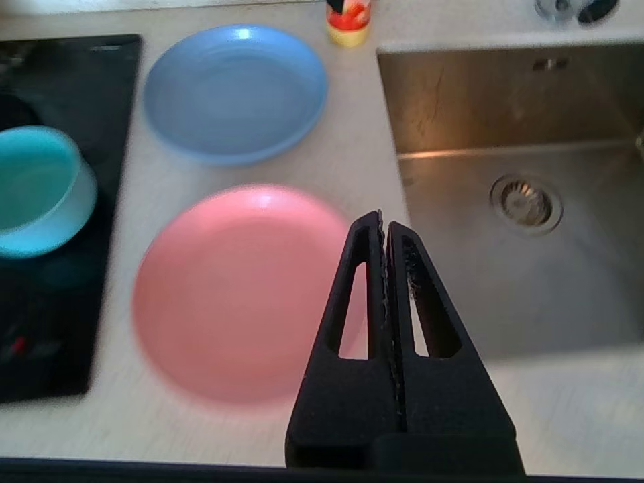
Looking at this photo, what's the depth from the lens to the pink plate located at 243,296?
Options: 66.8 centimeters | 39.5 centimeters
39.5 centimeters
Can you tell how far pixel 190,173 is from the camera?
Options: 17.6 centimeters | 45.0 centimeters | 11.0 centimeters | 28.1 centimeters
45.0 centimeters
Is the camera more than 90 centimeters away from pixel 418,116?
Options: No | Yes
No
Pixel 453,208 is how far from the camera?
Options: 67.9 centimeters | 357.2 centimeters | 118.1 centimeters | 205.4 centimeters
67.9 centimeters
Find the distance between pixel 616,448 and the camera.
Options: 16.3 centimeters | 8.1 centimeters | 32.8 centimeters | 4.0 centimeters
32.8 centimeters
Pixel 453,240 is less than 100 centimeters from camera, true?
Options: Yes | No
Yes
